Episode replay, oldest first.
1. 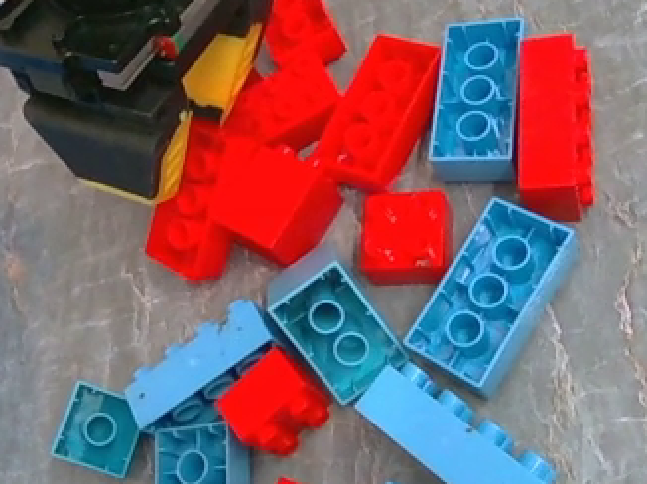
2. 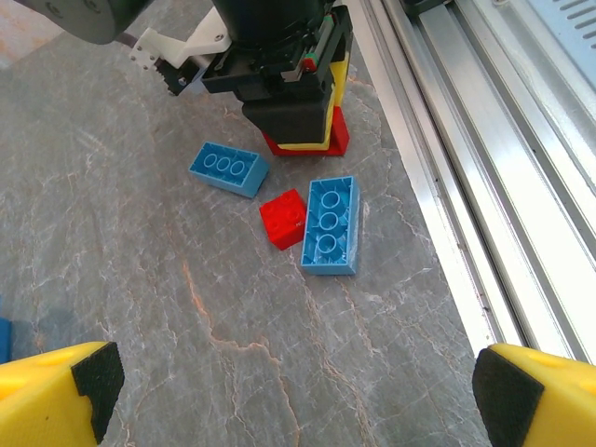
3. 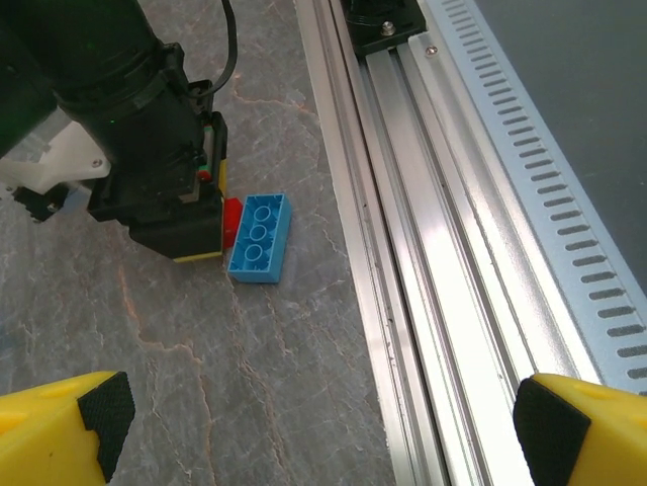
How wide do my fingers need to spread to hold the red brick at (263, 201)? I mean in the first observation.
5.1 cm

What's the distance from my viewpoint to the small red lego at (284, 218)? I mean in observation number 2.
26.2 cm

